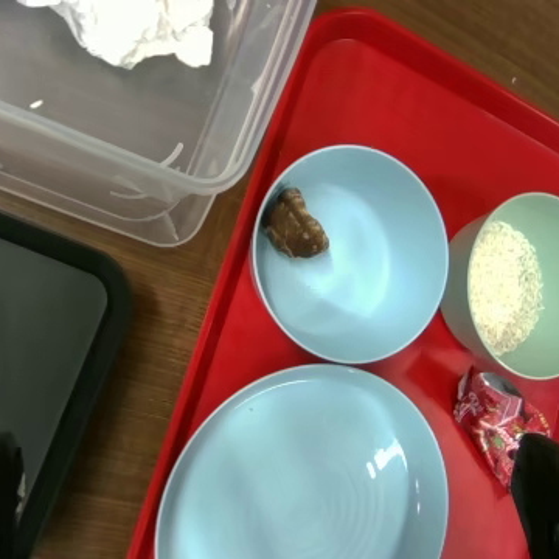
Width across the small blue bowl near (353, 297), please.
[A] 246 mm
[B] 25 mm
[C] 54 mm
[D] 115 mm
D
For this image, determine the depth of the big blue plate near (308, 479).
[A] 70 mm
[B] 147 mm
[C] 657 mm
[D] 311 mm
D
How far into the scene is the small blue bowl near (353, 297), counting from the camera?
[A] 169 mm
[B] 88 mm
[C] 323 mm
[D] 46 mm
C
